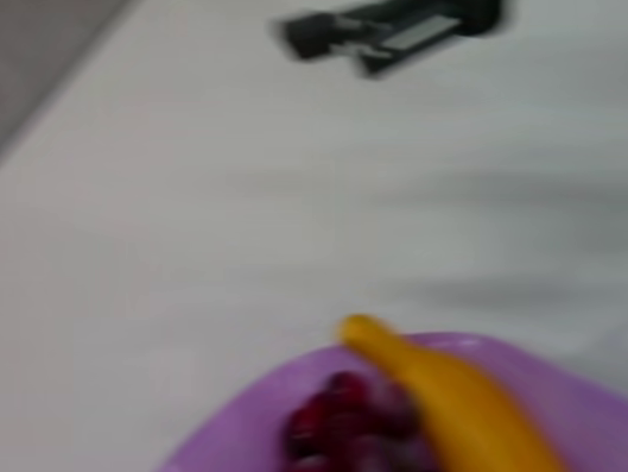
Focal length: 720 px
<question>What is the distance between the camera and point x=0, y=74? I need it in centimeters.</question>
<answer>~60.3 centimeters</answer>
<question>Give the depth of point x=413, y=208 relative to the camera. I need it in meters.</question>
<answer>~0.402 meters</answer>
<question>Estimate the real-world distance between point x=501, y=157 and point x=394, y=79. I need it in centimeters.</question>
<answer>~11.6 centimeters</answer>
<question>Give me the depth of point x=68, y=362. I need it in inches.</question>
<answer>~16.0 inches</answer>
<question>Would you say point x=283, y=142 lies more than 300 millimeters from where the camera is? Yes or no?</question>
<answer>Yes</answer>
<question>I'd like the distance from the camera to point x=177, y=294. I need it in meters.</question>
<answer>~0.415 meters</answer>
